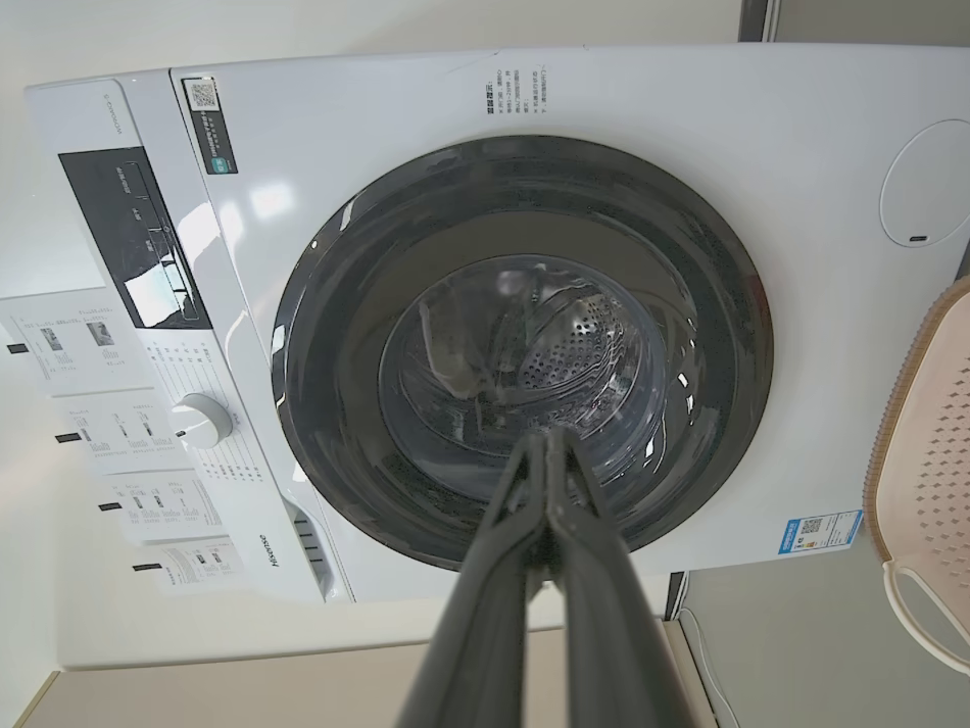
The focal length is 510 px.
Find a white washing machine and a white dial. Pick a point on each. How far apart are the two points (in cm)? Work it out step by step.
White washing machine: at (468, 246), depth ≈ 41.8 cm
White dial: at (200, 420), depth ≈ 49.7 cm
Offset in the image plane ≈ 31.9 cm
Depth offset = 49.7 - 41.8 = 7.9 cm
Straight-line distance = √(offset in the image plane² + depth offset²) = √(31.9² + 7.9²) = 32.9 cm
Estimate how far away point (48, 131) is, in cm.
36.9
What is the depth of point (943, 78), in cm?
36.6
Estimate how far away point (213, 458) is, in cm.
54.0
